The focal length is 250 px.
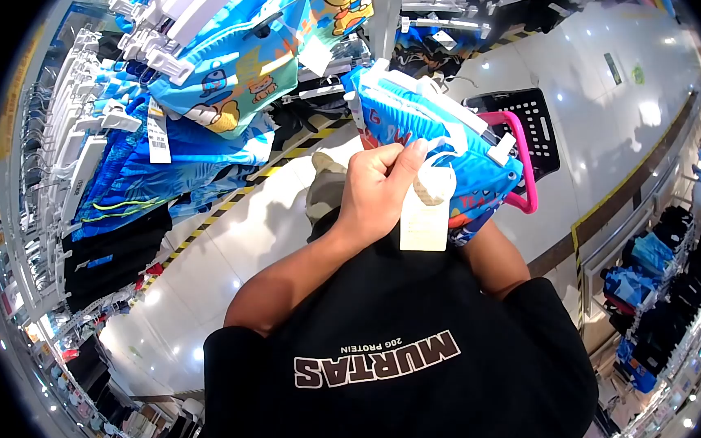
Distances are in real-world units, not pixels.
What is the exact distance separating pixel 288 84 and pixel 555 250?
2.215 m

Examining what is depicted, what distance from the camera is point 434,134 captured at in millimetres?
260

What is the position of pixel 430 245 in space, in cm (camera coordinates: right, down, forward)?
(8.4, 2.7, 25.3)

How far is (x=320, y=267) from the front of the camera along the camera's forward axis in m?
0.266

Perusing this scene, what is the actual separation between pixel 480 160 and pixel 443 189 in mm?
71

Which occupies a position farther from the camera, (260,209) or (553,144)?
(260,209)

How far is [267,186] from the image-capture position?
5.143ft

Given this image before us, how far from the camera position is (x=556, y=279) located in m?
1.680

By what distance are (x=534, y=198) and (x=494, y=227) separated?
0.201 m

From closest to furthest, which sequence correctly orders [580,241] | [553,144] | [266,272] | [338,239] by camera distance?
1. [338,239]
2. [266,272]
3. [553,144]
4. [580,241]

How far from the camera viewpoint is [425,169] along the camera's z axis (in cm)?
23.2

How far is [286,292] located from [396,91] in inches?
11.21

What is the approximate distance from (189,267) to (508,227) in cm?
284.3

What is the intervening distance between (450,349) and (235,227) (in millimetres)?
1793

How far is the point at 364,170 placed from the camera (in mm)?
228

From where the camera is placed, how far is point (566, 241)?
5.066 ft

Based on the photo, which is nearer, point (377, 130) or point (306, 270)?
point (306, 270)

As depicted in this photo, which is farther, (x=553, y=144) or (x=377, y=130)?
(x=553, y=144)

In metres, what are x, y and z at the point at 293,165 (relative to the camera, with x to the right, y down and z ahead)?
(-0.354, -0.329, 1.498)

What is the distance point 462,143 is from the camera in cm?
24.9

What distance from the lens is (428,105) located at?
26.1 centimetres

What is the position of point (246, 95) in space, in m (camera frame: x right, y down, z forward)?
(-0.155, -0.182, 0.315)

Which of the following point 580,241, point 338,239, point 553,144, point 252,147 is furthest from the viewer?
point 580,241
